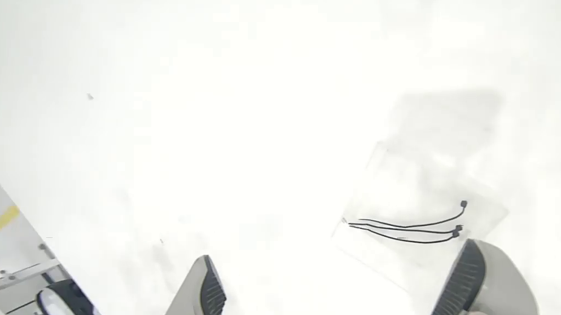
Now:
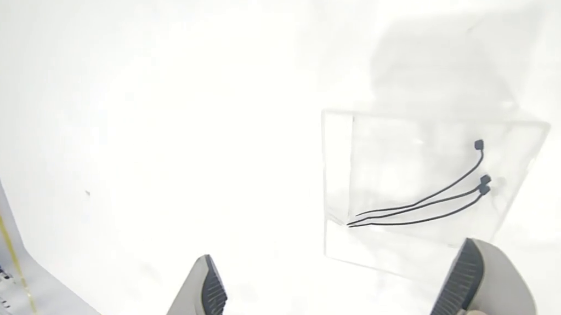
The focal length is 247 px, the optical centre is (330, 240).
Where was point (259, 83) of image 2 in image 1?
[326, 89]
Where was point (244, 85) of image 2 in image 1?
[313, 84]
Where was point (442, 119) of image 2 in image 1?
[447, 177]
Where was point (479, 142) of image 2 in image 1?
[464, 202]
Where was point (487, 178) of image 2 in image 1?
[460, 227]
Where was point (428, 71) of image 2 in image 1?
[451, 142]
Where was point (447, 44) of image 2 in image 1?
[469, 132]
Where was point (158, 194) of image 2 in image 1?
[176, 131]
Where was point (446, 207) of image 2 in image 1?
[425, 237]
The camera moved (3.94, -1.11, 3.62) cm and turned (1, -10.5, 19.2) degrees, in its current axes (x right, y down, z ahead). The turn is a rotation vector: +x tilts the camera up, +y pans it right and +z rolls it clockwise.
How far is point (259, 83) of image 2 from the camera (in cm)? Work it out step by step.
Same point in image 1: (326, 89)
Lens distortion: small
Without the rotation = (326, 89) rotated by (-1, 10.5, -19.2) degrees = (322, 98)
Disparity in x = 322 - 259 = 63 px
Pixels from centre = 322 - 330 = -8 px
Depth = (focal length × move right - pixels from centre × move ahead) / disparity = (247 × 3.94 - (-8) × 3.62) / 63 = (973.18 - (-28.96)) / 63 = 1002.14 / 63 = 15.9 cm
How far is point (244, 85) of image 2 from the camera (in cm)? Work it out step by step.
Same point in image 1: (313, 84)
Lens distortion: small
Without the rotation = (313, 84) rotated by (-1, 10.5, -19.2) degrees = (309, 99)
Disparity in x = 309 - 244 = 65 px
Pixels from centre = 309 - 330 = -21 px
Depth = (focal length × move right - pixels from centre × move ahead) / disparity = (247 × 3.94 - (-21) × 3.62) / 65 = (973.18 - (-76.02)) / 65 = 1049.2 / 65 = 16.1 cm
